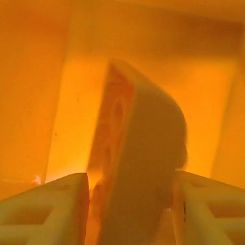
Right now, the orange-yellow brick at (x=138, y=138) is 38 millimetres from the gripper tips.
